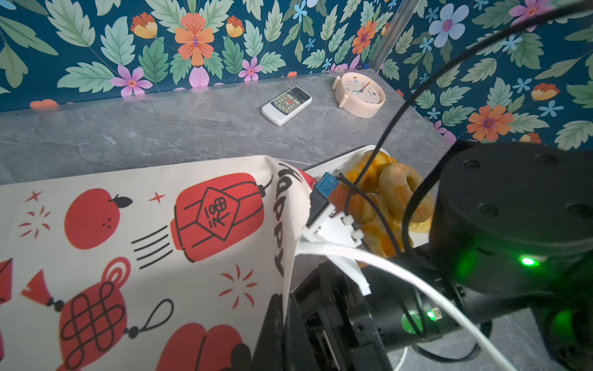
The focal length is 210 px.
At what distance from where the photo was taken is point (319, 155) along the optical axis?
1.373 ft

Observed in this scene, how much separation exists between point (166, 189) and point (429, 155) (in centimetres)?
57.8

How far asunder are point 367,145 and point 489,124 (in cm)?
36.8

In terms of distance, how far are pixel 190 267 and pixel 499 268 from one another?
0.198 metres

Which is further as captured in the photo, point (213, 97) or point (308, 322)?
point (213, 97)

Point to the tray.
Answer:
(362,151)

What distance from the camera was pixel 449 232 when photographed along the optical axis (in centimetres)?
11.0

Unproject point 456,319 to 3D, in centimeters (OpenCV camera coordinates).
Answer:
(11.0, 7.9, 13.2)

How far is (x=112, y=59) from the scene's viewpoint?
0.346 metres

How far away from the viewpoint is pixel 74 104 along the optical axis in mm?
351

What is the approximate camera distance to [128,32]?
1.092 feet

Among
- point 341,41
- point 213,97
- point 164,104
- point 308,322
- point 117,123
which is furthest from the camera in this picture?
point 341,41

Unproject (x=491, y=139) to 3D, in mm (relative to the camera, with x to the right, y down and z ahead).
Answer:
(555, -121, 551)

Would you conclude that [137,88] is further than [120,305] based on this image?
Yes

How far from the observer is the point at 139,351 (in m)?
0.150

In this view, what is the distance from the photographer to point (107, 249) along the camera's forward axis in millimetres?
186

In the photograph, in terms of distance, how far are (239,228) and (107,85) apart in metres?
0.397

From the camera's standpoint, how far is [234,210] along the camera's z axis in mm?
180
